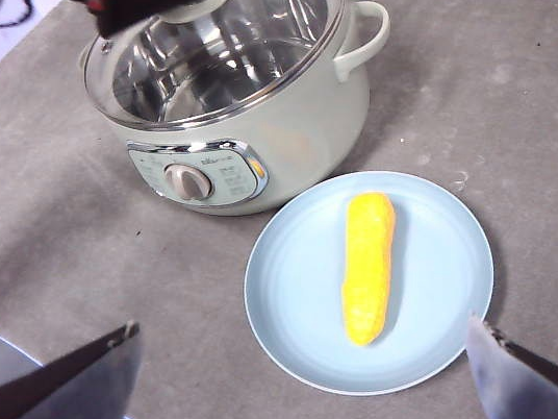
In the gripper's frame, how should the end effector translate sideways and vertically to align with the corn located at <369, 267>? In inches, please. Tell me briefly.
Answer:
Go 1.9 in to the right and 3.0 in down.
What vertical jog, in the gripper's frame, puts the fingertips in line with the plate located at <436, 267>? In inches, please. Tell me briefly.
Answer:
Move 3.3 in down.
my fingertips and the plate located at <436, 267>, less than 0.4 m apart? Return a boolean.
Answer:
true
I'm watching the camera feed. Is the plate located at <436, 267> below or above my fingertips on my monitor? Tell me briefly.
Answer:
In the photo, the plate located at <436, 267> is above the fingertips.
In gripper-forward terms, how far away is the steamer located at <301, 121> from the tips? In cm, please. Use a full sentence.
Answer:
Along where the gripper points, the separation between its tips and the steamer located at <301, 121> is 27.7 cm.
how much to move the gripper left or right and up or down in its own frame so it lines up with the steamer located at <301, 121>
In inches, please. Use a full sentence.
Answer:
The gripper should go 0.2 in to the left and 1.1 in up.
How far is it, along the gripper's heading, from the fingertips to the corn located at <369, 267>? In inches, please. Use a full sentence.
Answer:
The along-axis distance from the fingertips to the corn located at <369, 267> works out to 8.7 in.
